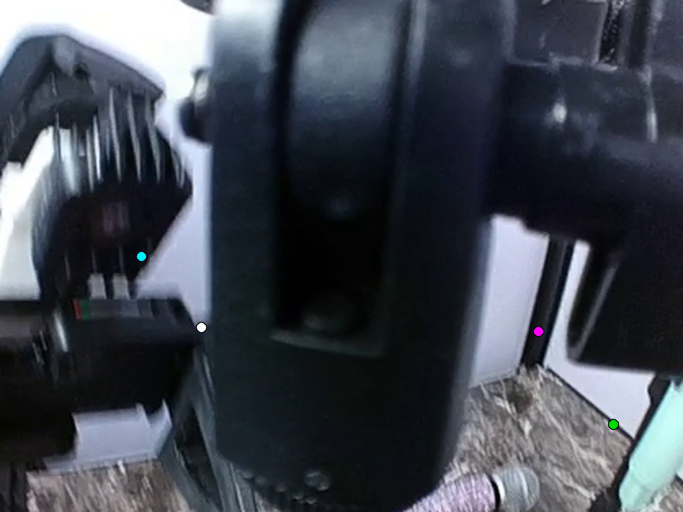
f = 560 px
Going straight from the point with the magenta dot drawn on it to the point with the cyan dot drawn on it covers 745 millimetres.
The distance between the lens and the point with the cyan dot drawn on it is 162 millimetres.
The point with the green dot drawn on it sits 670 millimetres from the camera.
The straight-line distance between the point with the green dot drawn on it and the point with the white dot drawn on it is 662 millimetres.
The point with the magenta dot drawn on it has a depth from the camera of 805 millimetres.
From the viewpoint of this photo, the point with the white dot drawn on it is 196 millimetres away.
